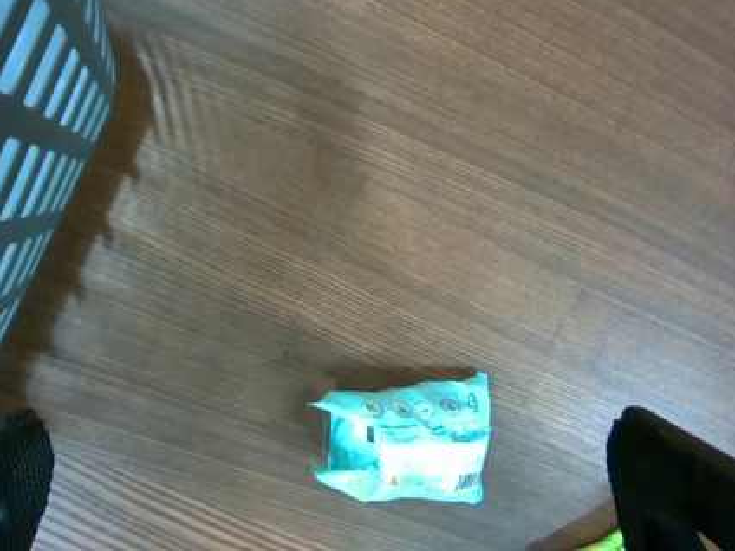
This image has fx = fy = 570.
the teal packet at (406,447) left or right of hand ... Right.
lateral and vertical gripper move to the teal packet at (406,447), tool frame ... Right: 2 inches / down: 7 inches.
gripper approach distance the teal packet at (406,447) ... 6 inches.
